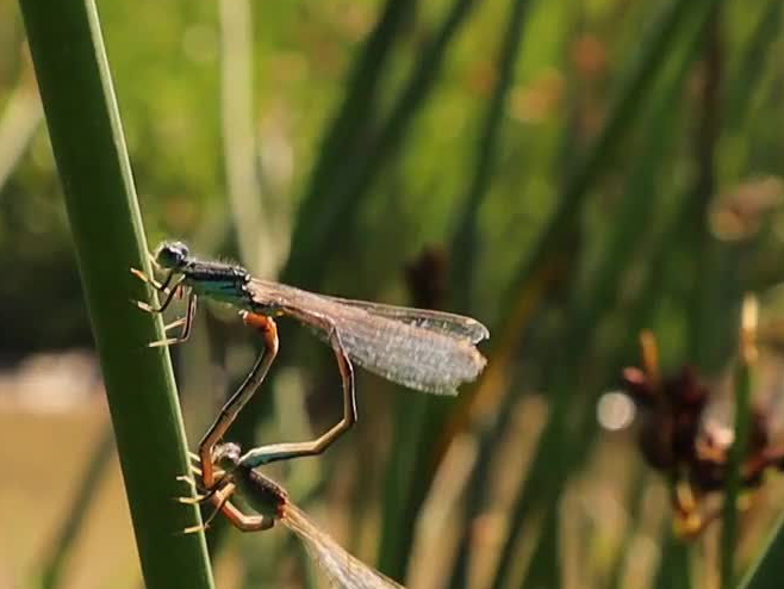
the lower damselfly near <334, 562> z-depth: 0.175 meters
the damselfly near <330, 321> camera distance: 0.178 meters
